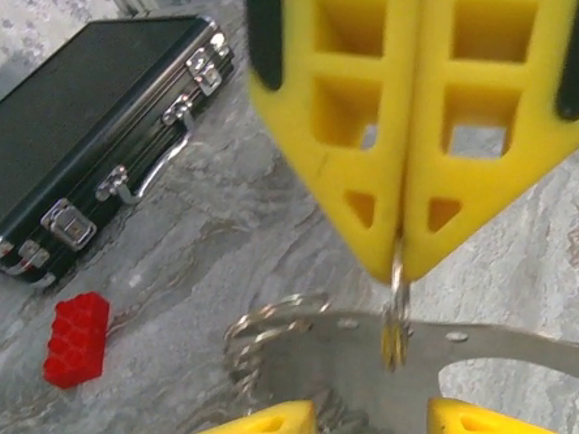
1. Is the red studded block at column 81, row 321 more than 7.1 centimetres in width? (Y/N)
N
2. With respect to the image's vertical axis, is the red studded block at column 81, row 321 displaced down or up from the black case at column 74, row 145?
down
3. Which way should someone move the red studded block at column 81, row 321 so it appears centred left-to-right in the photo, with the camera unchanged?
right
